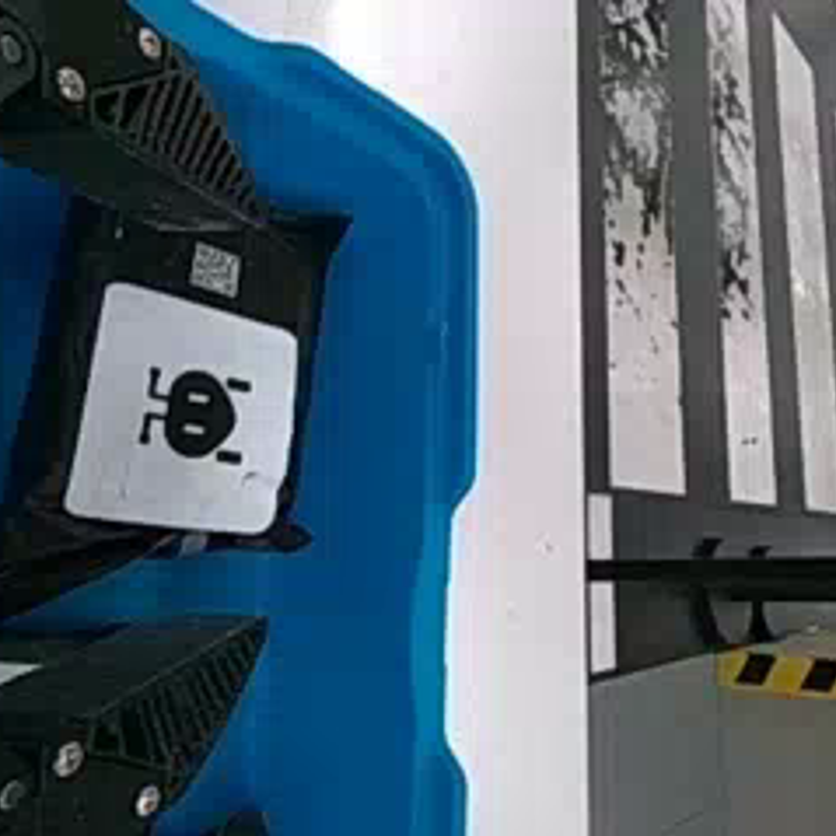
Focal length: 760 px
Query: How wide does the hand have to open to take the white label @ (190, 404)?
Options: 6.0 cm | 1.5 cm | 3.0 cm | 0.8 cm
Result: 6.0 cm
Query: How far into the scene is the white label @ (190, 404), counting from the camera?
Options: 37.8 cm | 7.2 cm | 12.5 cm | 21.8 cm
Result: 21.8 cm
